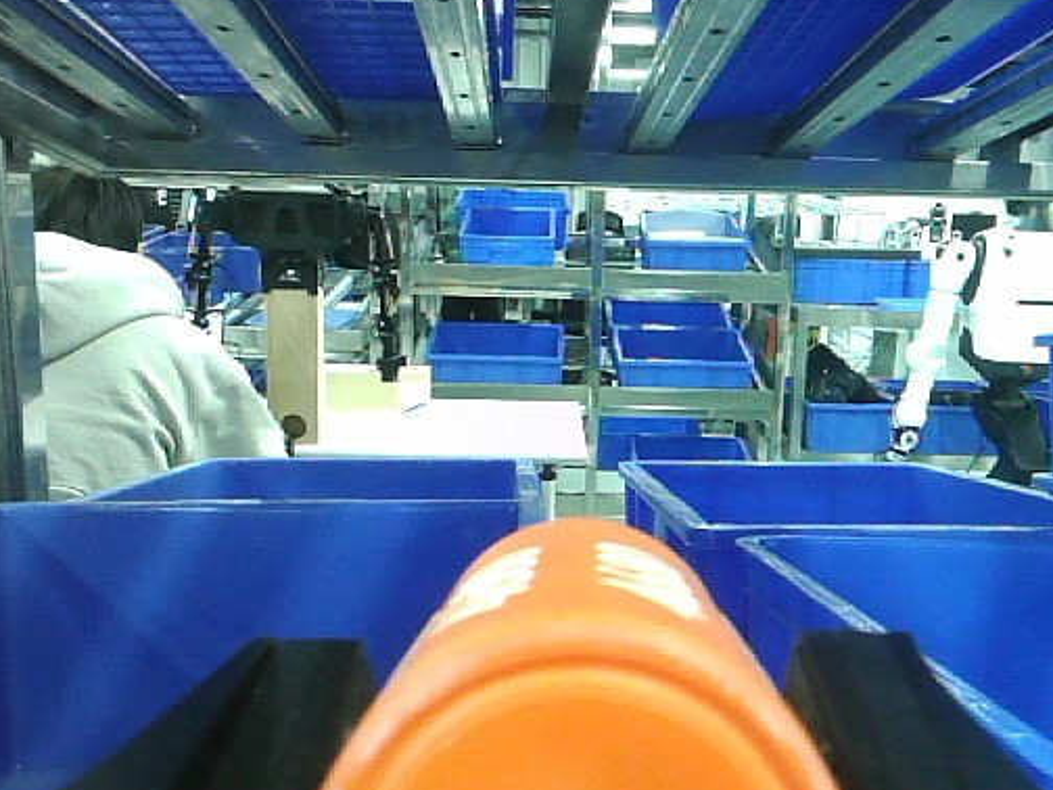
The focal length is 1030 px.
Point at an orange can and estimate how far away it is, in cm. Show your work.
Position in the image: (577, 776)
Edges: (352, 736), (807, 736)
Size in the image = 807 - 352 = 455 px
Physical size ~ 3.8 cm
Depth = focal length * physical size / size in the image = 1030 * 3.8 / 455 = 8.6 cm
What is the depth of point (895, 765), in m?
0.090
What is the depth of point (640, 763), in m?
0.082
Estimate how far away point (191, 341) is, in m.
1.462
